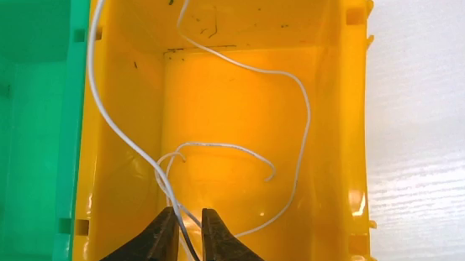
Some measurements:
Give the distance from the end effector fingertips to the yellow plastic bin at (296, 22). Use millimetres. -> 117 millimeters.
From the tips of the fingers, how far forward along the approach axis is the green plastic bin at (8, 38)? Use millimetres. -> 113 millimeters.
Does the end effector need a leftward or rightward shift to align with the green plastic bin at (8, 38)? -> Left.
